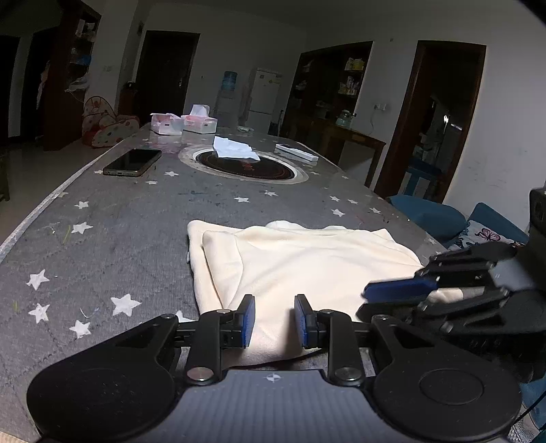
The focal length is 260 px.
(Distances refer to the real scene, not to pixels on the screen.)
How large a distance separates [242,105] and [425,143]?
329.9 cm

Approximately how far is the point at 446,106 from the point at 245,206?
4.11 metres

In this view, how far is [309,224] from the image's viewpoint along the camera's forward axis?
0.36m

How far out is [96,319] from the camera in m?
0.14

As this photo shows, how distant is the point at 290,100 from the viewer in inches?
177.36

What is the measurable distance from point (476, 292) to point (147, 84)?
16.817 feet

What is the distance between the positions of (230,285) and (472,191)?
2.07 m

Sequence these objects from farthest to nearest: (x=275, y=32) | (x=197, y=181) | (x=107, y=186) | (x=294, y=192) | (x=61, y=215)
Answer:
1. (x=275, y=32)
2. (x=294, y=192)
3. (x=197, y=181)
4. (x=107, y=186)
5. (x=61, y=215)

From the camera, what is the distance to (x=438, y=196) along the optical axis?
5.981 ft

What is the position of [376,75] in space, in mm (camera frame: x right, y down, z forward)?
(1217, -1960, 2373)

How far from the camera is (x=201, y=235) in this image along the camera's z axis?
0.793ft

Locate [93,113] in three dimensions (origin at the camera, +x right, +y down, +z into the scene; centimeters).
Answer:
(-277.1, -192.7, 277.2)

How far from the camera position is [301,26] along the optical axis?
3700mm

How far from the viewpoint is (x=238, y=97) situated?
13.921 ft

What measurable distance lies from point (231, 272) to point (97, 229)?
16.7 cm

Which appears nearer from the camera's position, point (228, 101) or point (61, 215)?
point (61, 215)

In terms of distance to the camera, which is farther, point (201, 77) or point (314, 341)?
point (201, 77)

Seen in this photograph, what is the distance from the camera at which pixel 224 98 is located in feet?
13.78

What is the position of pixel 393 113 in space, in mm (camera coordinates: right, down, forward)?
(1254, -1340, 2228)

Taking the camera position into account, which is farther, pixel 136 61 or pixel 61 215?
pixel 136 61

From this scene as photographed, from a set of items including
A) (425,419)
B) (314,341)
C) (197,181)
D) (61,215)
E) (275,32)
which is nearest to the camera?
(425,419)

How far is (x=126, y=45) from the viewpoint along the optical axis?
2.56 meters

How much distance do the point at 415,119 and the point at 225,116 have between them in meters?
3.47
